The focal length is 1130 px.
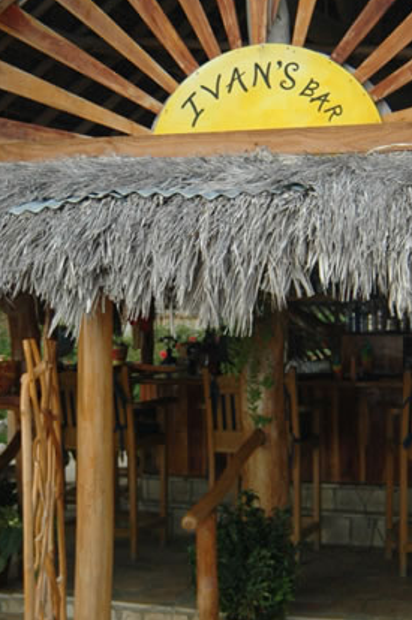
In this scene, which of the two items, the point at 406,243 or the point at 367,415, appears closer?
the point at 406,243

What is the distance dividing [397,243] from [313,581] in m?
3.26

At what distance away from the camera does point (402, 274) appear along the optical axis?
3.84m

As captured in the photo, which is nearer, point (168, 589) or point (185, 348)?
point (168, 589)

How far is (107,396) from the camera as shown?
4.25 m

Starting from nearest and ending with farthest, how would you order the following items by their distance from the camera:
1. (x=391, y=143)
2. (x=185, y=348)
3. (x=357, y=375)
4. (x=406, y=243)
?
(x=406, y=243), (x=391, y=143), (x=357, y=375), (x=185, y=348)

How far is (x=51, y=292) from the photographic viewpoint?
160 inches

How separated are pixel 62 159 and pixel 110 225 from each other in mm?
1130

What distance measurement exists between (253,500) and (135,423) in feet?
6.73

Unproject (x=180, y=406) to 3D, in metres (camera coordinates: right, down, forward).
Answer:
(-0.18, 0.69, 7.99)

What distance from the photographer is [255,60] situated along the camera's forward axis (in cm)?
505

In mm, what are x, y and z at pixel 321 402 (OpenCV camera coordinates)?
(772, 617, 7547)

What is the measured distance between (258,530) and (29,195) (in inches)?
88.1

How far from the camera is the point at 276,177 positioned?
4.07 metres

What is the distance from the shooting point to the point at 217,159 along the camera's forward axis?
4537 mm

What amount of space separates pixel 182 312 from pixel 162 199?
1.47 ft

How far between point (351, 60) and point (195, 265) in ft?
13.8

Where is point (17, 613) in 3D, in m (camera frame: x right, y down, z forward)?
(-1.05, 1.69, 6.27)

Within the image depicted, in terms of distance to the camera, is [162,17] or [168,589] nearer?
[162,17]

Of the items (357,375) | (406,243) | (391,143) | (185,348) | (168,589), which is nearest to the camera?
(406,243)

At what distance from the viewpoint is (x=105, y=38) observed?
5.24 metres

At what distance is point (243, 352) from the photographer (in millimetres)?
6340

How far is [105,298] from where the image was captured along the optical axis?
13.6 ft
